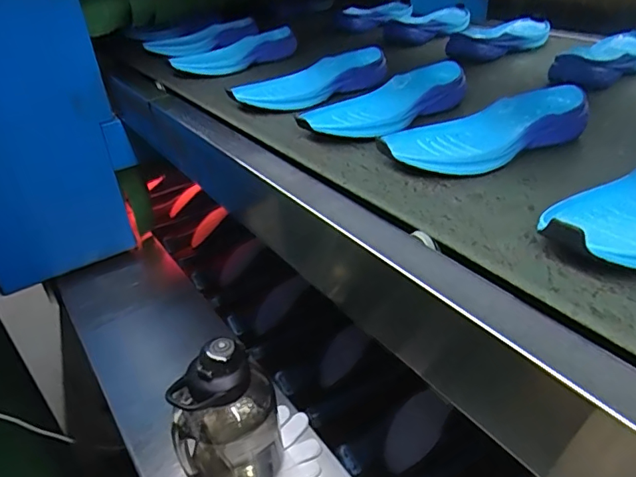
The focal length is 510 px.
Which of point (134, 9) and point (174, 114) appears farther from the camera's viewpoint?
point (134, 9)

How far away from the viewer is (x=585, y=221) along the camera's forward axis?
1.347 ft

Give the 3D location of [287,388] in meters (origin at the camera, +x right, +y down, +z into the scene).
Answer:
(-0.054, 0.264, 0.886)

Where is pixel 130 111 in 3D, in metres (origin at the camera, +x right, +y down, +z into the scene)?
(-0.321, -0.218, 0.869)

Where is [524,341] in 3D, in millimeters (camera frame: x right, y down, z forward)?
(133, 66, 327)

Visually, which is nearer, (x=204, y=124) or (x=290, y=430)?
(x=204, y=124)

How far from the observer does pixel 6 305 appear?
39.43 inches

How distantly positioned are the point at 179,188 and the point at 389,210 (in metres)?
0.980

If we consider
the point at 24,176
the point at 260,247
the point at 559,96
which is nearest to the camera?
the point at 559,96

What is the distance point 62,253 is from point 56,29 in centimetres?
102.3

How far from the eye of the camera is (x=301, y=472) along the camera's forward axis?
69.3cm

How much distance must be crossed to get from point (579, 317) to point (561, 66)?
51.7 cm

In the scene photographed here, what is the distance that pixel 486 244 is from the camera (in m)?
0.424

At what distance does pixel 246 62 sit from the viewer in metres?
0.896

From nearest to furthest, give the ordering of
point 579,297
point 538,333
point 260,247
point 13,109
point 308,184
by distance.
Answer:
point 538,333 → point 579,297 → point 308,184 → point 260,247 → point 13,109

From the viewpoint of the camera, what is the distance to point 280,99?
71.0cm

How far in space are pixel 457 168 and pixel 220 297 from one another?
2.218 feet

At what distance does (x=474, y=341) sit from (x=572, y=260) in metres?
0.399

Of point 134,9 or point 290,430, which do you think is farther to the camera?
point 134,9

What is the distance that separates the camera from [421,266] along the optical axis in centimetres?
40.0

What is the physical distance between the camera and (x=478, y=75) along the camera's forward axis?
805mm

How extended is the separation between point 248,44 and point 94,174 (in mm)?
878

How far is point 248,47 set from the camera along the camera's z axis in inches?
35.93
